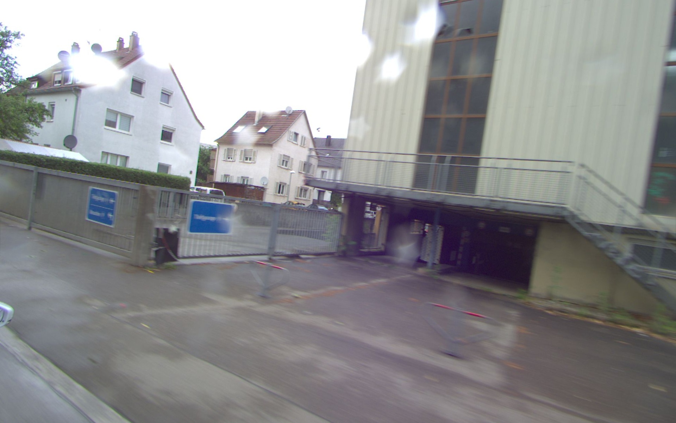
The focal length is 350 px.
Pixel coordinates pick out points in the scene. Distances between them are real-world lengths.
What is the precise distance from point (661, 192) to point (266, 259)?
999 cm

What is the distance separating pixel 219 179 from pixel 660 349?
126 ft

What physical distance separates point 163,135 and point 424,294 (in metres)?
29.4

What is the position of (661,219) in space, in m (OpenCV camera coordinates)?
(7.64, -0.02, 8.26)

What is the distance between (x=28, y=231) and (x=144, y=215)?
18.4ft

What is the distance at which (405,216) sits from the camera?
17.7m

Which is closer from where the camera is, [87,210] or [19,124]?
[87,210]

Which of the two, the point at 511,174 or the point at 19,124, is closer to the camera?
the point at 511,174

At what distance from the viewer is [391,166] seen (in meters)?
10.6

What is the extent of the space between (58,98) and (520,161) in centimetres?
2904

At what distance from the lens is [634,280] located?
27.9ft

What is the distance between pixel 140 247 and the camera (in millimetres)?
6479

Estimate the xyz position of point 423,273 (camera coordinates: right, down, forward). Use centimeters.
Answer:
(276, 165, 1148)

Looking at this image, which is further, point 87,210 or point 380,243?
point 380,243

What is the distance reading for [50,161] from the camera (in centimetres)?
1603

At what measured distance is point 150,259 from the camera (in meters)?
6.73

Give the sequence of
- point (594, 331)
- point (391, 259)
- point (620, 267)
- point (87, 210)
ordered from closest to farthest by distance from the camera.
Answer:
point (594, 331) → point (87, 210) → point (620, 267) → point (391, 259)

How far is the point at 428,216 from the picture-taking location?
1758cm

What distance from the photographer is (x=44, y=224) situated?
8865mm

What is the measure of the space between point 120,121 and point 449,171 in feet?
80.6

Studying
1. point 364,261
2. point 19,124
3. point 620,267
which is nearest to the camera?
point 620,267

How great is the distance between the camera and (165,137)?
30341mm

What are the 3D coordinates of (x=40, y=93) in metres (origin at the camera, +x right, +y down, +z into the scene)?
(-21.72, -8.87, 25.25)
